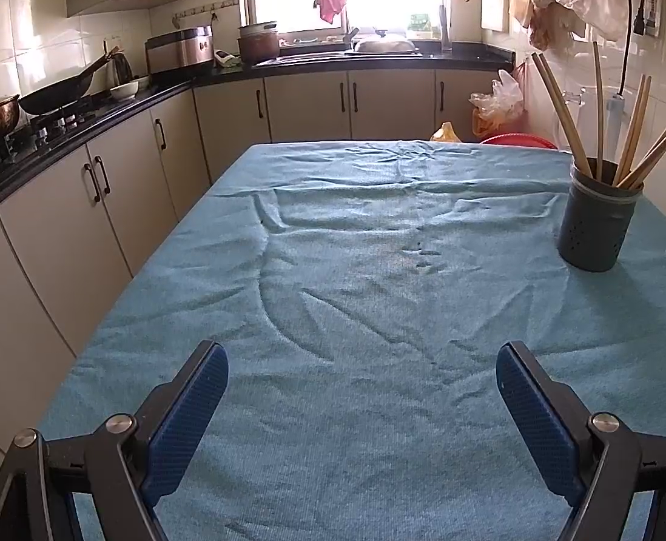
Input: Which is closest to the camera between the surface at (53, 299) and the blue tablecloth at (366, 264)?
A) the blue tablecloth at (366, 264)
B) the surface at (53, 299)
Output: A
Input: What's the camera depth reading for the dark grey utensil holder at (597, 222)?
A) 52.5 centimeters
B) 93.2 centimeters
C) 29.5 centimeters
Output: C
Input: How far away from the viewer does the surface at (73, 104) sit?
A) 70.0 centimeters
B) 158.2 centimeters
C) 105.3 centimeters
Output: C
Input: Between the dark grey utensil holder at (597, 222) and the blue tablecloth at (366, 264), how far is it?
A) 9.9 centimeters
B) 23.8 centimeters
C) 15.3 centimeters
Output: B
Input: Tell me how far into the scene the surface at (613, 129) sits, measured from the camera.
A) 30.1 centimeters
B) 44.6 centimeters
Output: B
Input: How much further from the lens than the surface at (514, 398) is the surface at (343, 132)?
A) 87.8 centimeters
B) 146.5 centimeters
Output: B
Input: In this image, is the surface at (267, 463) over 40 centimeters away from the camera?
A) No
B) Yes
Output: A
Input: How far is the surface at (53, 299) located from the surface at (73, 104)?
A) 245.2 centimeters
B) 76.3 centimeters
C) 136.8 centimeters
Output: B
